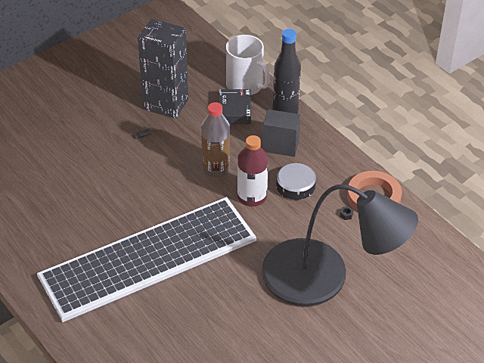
[INFO] the bottle at (215, 142) depth from viewpoint (metres): 2.38
[INFO] camera range to the box at (163, 68) (metres): 2.49
[INFO] point-to-point distance the bottle at (215, 142)–the keyboard at (144, 259) (metres): 0.30
